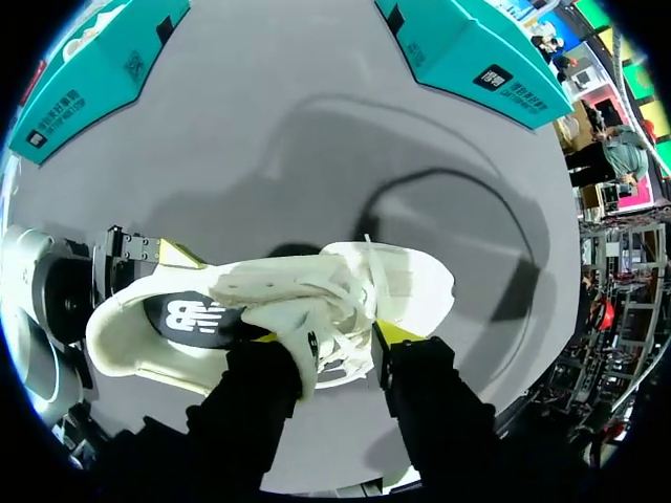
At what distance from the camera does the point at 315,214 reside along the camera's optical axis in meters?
0.206

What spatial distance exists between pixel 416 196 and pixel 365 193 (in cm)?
6.1

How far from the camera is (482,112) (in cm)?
27.8

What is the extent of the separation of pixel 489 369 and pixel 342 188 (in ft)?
1.146

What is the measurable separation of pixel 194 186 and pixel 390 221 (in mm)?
202

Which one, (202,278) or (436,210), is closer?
(202,278)

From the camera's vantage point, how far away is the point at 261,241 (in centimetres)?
19.3

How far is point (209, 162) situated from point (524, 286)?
1.575ft

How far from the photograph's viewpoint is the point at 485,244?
0.833ft

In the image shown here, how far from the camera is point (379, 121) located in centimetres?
22.8

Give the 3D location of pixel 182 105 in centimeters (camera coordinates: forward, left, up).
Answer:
(17.6, 18.6, 16.1)

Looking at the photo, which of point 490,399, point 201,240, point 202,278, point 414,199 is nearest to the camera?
point 202,278

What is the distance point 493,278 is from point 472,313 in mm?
61

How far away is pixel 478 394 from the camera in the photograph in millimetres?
244

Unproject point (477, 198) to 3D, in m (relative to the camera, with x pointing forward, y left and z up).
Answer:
(0.255, -0.185, 0.057)

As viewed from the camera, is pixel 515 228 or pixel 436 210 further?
pixel 515 228

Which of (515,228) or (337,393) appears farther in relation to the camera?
(515,228)

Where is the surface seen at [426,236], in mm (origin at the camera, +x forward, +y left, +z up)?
(231, -94, 5)

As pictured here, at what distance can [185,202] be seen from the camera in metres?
0.177

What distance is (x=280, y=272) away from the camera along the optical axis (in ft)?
0.437

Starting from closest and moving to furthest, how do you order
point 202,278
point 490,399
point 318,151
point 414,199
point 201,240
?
point 202,278
point 201,240
point 318,151
point 414,199
point 490,399

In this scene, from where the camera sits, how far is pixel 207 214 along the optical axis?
0.183 metres

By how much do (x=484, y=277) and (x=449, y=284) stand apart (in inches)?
4.76
